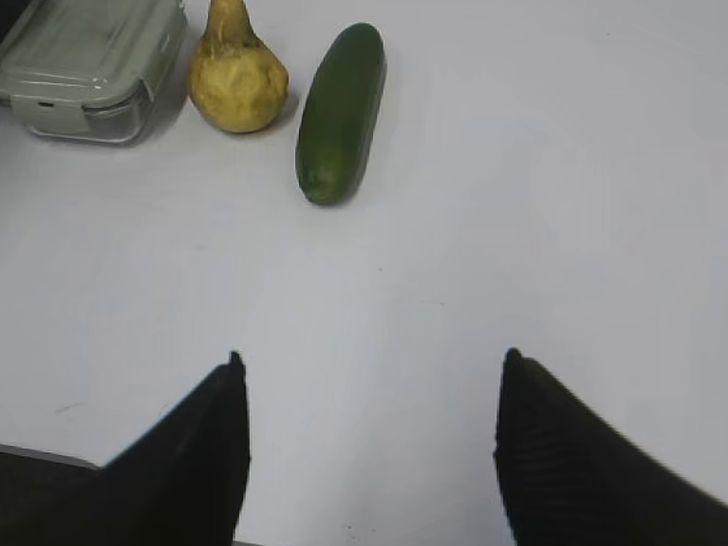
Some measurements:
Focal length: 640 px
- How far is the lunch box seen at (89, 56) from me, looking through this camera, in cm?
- Maybe 41.1cm.
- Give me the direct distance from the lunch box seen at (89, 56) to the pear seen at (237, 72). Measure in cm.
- About 9.4cm apart.
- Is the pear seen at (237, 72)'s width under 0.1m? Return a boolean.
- True
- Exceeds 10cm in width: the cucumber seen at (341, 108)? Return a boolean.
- False
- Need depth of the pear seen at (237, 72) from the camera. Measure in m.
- I'd estimate 0.415m.
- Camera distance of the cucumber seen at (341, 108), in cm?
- Estimated at 42.6cm.
